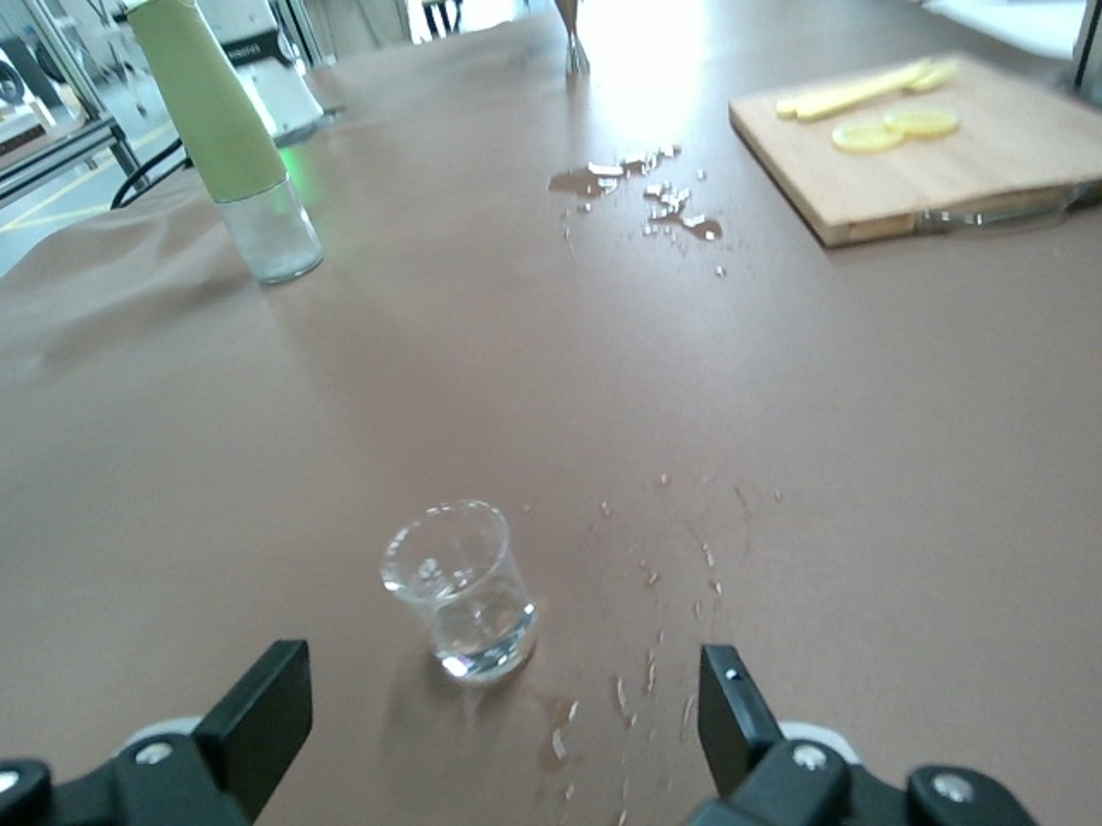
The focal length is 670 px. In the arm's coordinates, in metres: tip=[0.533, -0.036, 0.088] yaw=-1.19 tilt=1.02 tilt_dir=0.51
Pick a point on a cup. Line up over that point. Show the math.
Cup: pixel (479, 618)
Where the gripper would land: (583, 807)
Gap right in the image ≈ -0.030 m
Gap up in the image ≈ 0.055 m
Image right, in the arm's axes = (cos(yaw), sin(yaw)) = (cos(-1.19), sin(-1.19)) = (0.372, -0.928)
Image up, in the arm's axes = (-sin(yaw), cos(yaw)) = (0.928, 0.372)
Move = gap right * image right + gap up * image up = -0.030 * (0.372, -0.928) + 0.055 * (0.928, 0.372) = (0.040, 0.048) m
Goal = tip + move = (0.533, -0.036) + (0.040, 0.048) = (0.573, 0.012) m
Distance to move = sqrt(0.040^2 + 0.048^2) = 0.062 m
Lined up to begin with (within 0.02 m)? 0.062 >= 0.02, so no
